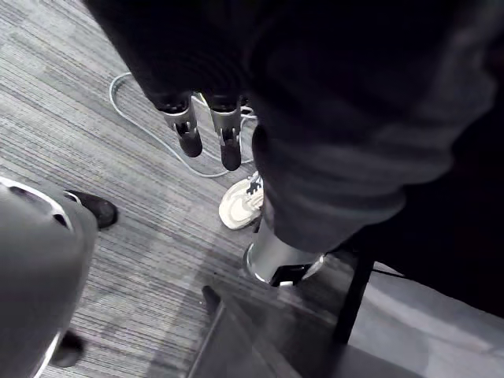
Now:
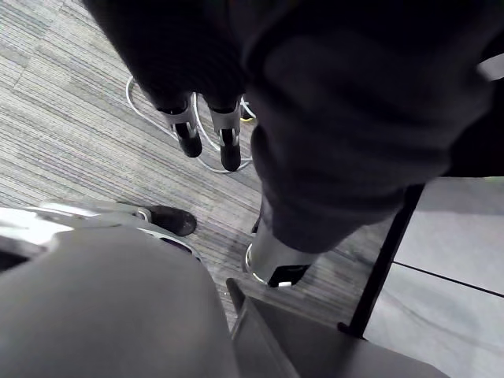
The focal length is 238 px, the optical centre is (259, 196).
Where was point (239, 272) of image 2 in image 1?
[217, 278]
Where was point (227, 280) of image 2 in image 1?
[204, 288]
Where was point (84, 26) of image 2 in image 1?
[65, 18]
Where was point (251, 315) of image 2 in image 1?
[229, 310]
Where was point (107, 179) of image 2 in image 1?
[76, 173]
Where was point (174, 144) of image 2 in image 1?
[152, 141]
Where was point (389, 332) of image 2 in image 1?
[370, 341]
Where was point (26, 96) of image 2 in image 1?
out of view
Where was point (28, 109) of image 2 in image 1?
out of view
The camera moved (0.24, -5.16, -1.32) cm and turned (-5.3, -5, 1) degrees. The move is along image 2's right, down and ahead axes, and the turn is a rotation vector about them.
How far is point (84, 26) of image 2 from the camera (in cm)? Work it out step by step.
Same point in image 1: (65, 18)
Lens distortion: small
Without the rotation = (65, 18) rotated by (5.3, 5, -1) degrees = (82, -2)
Shift in y = -2 - 26 = -28 px
Pixels from centre = -2 - 196 = -198 px
Depth = (focal length * move down - pixels from centre * move ahead) / shift = (238 * (-5.16) - (-198) * (-1.32)) / (-28) = (-1228.08 - 261.36) / (-28) = -1489.44 / (-28) = 53.2 cm
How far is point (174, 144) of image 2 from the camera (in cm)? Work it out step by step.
Same point in image 1: (152, 141)
Lens distortion: small
Without the rotation = (152, 141) rotated by (5.3, 5, -1) degrees = (173, 121)
Shift in y = 121 - 144 = -23 px
Pixels from centre = 121 - 196 = -75 px
Depth = (focal length * move down - pixels from centre * move ahead) / shift = (238 * (-5.16) - (-75) * (-1.32)) / (-23) = (-1228.08 - 99) / (-23) = -1327.08 / (-23) = 57.7 cm
